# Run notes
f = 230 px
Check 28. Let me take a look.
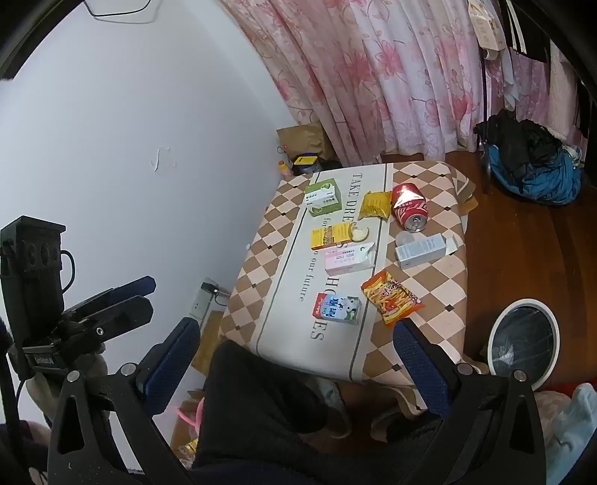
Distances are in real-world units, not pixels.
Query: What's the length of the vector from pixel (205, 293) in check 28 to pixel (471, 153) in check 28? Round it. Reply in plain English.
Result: Looks like 164 centimetres.
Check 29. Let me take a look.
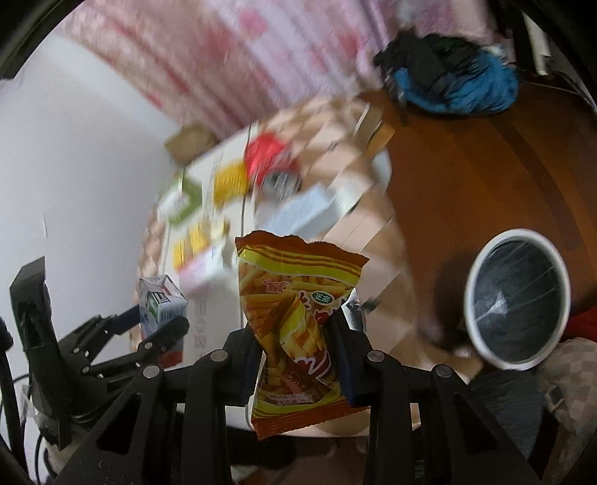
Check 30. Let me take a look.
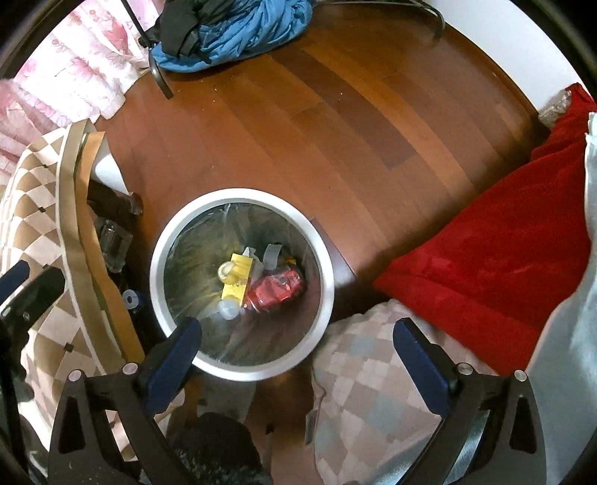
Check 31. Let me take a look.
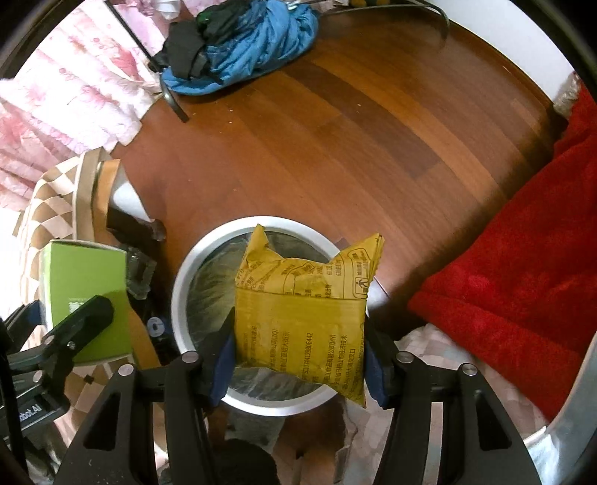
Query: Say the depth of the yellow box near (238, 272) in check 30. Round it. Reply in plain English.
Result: Approximately 44 centimetres.
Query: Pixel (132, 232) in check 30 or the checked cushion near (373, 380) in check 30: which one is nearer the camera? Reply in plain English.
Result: The checked cushion near (373, 380) in check 30 is closer.
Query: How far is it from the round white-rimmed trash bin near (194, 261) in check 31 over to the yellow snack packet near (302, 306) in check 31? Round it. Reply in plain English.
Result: They're about 23 centimetres apart.
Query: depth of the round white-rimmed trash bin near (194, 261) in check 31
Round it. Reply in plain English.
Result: The depth is 28 centimetres.
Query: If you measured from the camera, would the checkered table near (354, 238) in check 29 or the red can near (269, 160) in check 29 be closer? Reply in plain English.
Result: The checkered table.
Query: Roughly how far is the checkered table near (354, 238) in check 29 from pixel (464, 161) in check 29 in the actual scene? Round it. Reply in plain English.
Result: About 73 centimetres, straight-line.
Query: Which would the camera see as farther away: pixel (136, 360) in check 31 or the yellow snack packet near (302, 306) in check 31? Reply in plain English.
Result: Pixel (136, 360) in check 31, it's more distant.
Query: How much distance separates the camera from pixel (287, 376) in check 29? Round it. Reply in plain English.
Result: The depth is 9 centimetres.
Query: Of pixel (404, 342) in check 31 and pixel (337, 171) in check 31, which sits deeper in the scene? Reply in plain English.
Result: Pixel (337, 171) in check 31.
